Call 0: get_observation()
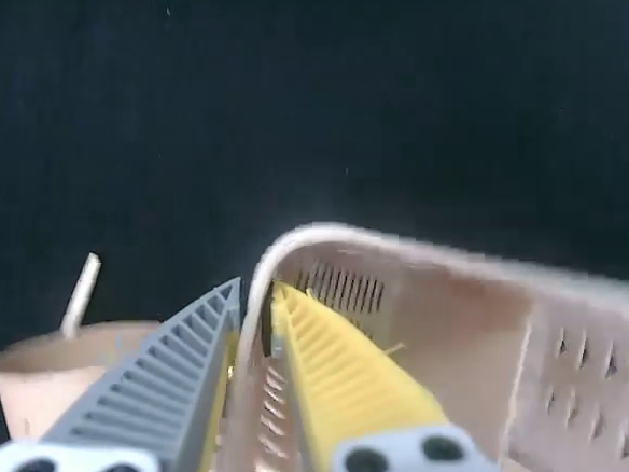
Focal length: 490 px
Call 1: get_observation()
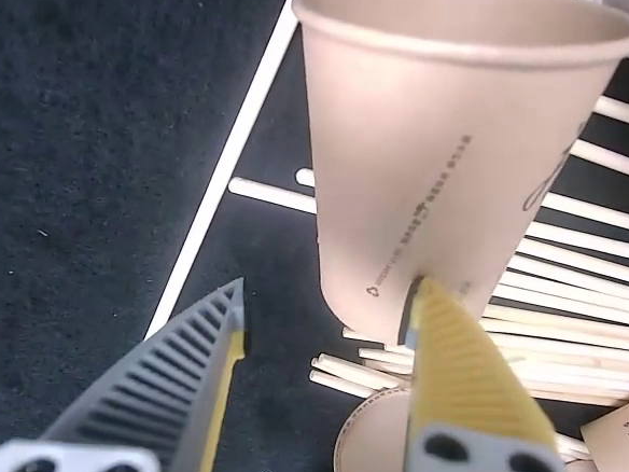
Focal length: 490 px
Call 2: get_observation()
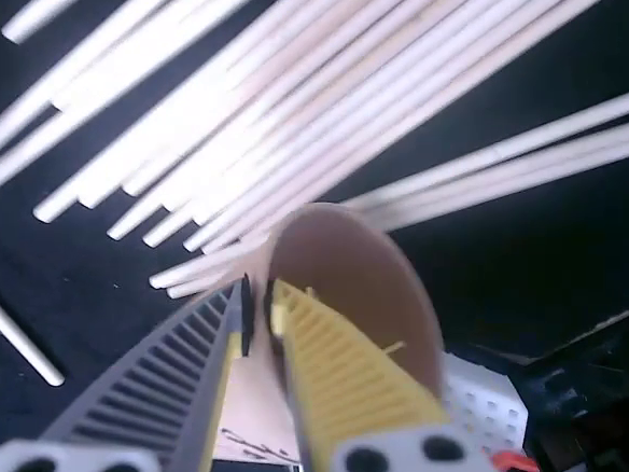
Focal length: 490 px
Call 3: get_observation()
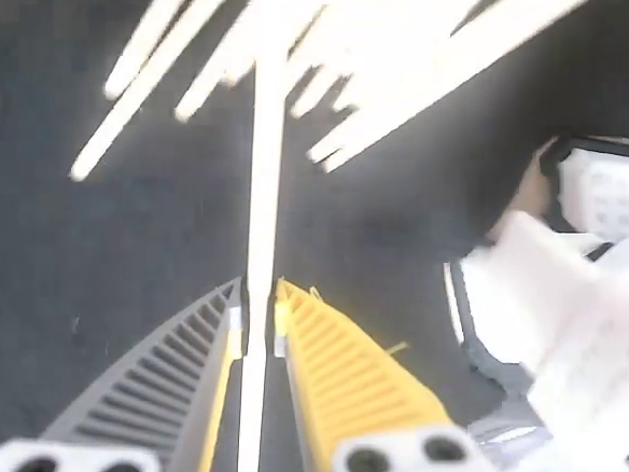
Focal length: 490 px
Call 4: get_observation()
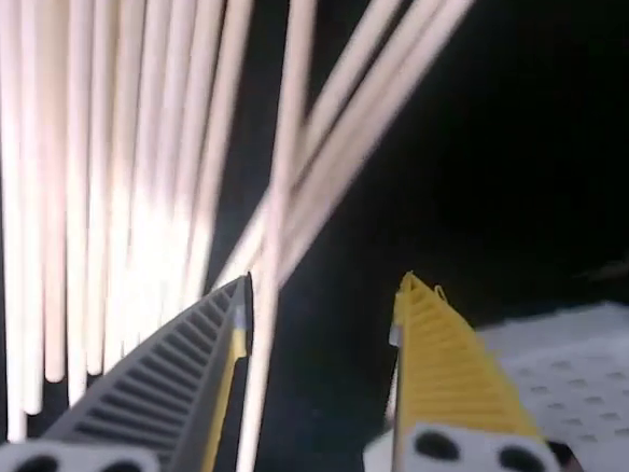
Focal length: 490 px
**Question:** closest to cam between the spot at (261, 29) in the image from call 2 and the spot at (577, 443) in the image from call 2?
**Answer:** The spot at (261, 29) in the image from call 2

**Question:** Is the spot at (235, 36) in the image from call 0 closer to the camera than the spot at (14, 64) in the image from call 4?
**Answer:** No

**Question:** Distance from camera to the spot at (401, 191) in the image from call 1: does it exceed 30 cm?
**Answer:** No

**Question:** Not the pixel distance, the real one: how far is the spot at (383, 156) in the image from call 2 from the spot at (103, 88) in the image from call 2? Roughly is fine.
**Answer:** 10 cm

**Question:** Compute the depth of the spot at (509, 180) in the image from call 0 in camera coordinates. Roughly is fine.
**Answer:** 25 cm

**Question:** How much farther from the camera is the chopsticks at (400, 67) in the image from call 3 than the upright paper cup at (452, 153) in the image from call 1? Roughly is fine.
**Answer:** 7 cm

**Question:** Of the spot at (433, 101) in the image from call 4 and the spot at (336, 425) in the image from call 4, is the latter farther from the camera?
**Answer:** Yes

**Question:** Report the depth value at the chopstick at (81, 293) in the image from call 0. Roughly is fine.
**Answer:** 25 cm

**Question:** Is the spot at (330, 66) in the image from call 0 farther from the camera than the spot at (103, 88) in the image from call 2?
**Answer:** Yes

